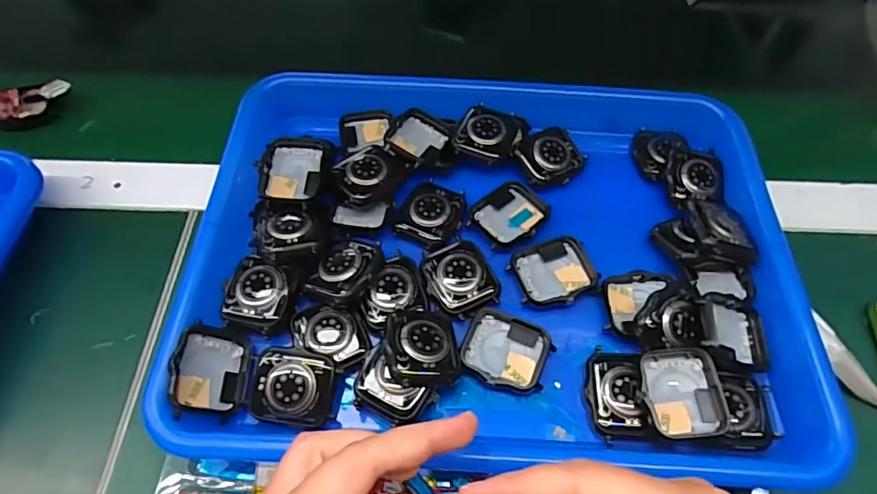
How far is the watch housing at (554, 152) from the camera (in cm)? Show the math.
Opposite edges: (530, 133), (566, 182)
Real size ≈ 3.8 cm
Apparent size = √((566 − 530)² + (182 − 133)²) = 61 px
Focal length ≈ 530 px
Depth = focal length × real size ÷ apparent size = 530 × 3.8 ÷ 61 = 33.0 cm
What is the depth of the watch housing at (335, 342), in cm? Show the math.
Opposite edges: (296, 314), (367, 353)
Real size ≈ 4.2 cm
Apparent size = √((367 − 296)² + (353 − 314)²) = 81 px
Depth = focal length × real size ÷ apparent size = 530 × 4.2 ÷ 81 = 27.5 cm
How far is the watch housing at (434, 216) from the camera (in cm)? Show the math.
Opposite edges: (445, 187), (416, 242)
Real size ≈ 3.7 cm
Apparent size = √((445 − 416)² + (242 − 187)²) = 62 px
Depth = focal length × real size ÷ apparent size = 530 × 3.7 ÷ 62 = 31.6 cm
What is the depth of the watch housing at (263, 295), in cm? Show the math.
Opposite edges: (270, 262), (248, 329)
Real size ≈ 3.8 cm
Apparent size = √((270 − 248)² + (329 − 262)²) = 71 px
Depth = focal length × real size ÷ apparent size = 530 × 3.8 ÷ 71 = 28.4 cm
